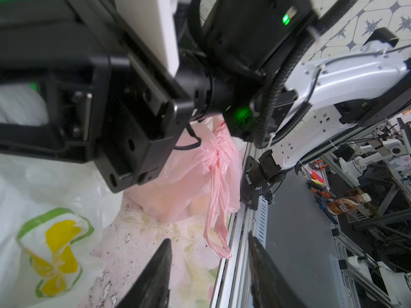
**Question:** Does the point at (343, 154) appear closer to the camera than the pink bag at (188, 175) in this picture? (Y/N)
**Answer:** N

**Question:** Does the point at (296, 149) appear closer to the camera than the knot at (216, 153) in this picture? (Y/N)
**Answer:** N

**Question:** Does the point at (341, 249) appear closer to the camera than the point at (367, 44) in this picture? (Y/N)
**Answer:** N

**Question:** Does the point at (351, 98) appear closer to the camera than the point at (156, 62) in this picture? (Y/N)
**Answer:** N

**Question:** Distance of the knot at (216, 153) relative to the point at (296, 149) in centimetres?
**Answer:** 24.4 cm

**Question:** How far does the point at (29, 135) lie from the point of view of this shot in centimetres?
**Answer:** 7.9 cm

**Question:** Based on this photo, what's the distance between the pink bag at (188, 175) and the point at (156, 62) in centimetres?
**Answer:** 20.9 cm

